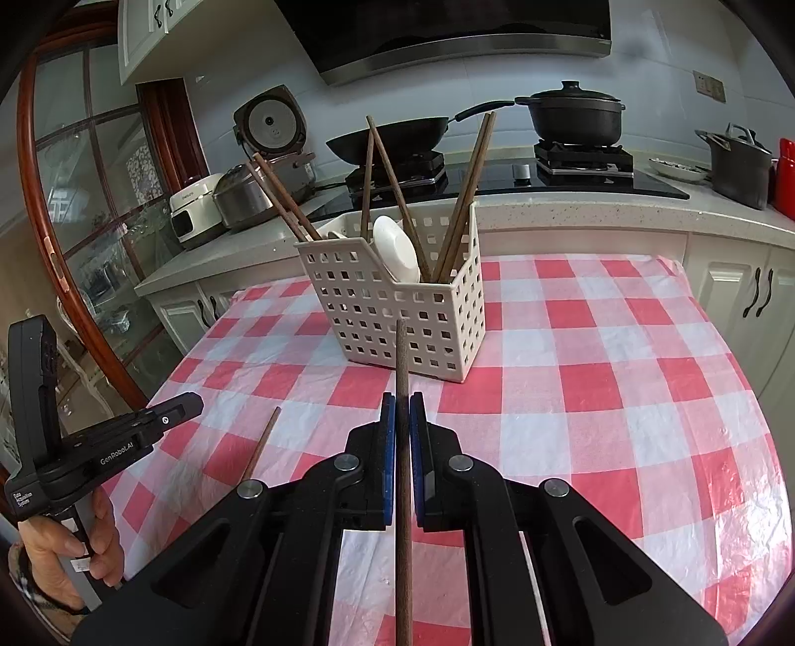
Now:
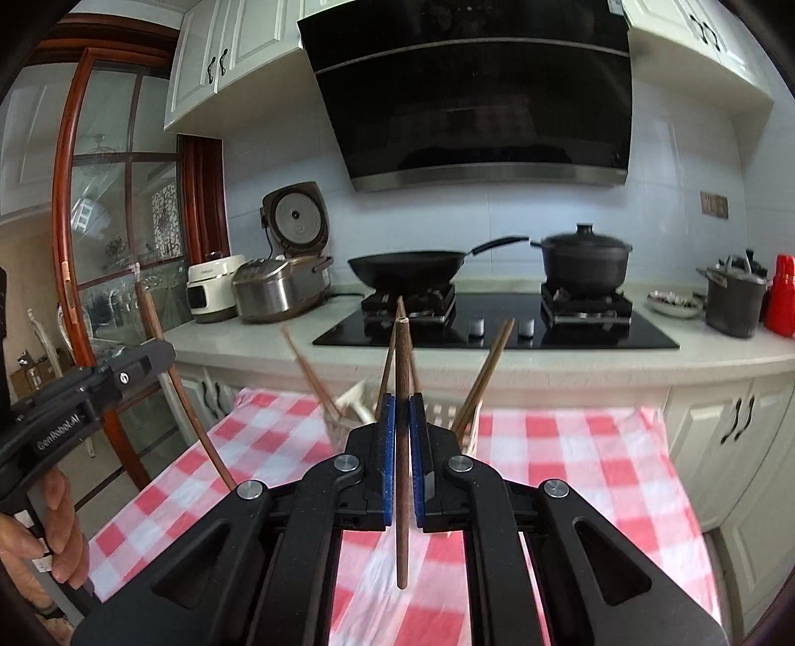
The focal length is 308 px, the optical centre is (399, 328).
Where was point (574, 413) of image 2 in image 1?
[587, 256]
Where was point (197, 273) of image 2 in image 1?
[178, 200]
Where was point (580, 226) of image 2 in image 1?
[566, 83]
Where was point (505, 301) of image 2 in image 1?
[498, 165]
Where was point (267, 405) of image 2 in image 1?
[260, 296]
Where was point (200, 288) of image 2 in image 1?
[184, 214]
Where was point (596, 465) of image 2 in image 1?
[622, 302]
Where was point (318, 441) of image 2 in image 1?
[312, 312]
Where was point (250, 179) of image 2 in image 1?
[218, 104]
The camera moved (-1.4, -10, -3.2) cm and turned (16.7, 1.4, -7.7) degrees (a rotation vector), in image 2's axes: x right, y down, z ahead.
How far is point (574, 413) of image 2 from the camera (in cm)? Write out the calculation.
In image 1: (587, 256)
Lens distortion: too large to triangulate
Depth ≈ 46.7 cm
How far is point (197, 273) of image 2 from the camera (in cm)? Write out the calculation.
In image 1: (178, 200)
Lens distortion: too large to triangulate
Depth ≈ 90.5 cm
